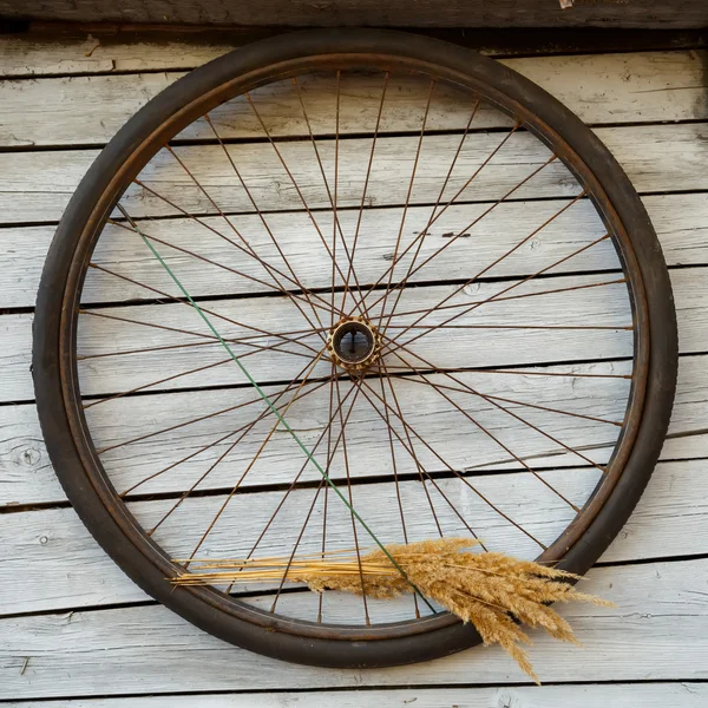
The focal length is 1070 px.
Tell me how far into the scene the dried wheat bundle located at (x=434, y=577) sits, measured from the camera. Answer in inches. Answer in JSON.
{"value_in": 43}
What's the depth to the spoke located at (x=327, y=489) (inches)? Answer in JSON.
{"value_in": 45}
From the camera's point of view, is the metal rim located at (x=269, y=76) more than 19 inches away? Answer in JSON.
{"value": true}
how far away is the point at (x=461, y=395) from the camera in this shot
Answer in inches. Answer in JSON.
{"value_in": 46}
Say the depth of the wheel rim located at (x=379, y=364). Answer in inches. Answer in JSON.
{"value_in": 45}
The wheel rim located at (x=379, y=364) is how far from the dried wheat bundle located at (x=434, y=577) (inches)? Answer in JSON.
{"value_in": 9}
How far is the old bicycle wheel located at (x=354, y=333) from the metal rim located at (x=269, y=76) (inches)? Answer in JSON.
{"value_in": 11}
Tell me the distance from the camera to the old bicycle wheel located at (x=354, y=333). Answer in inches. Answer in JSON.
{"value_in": 44}
